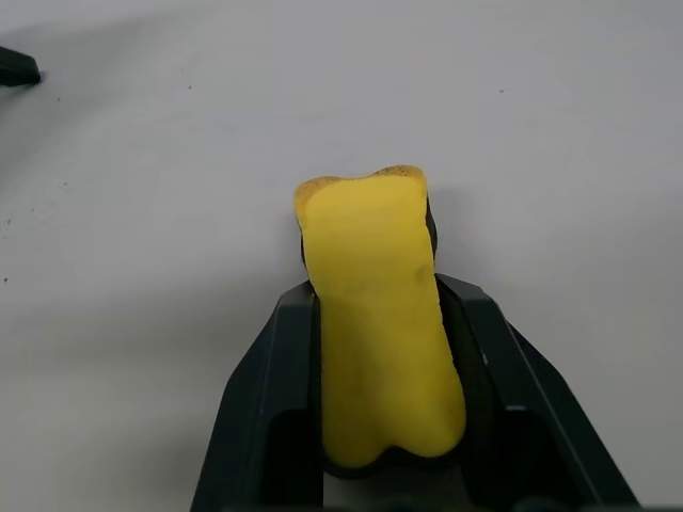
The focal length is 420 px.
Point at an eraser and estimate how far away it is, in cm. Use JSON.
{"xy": [378, 321], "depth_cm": 8.2}
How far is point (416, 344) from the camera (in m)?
0.08
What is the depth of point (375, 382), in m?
0.08
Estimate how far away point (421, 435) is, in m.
0.07
